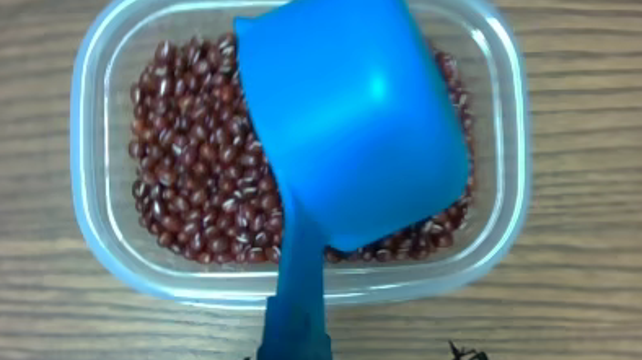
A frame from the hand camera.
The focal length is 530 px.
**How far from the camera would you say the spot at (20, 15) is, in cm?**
26.1 cm

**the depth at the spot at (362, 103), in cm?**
14.4 cm

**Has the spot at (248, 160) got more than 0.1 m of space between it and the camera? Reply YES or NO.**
YES

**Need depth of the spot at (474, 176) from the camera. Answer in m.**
0.210 m

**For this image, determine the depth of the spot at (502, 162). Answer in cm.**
18.9 cm

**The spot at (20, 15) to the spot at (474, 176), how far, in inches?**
8.8 in

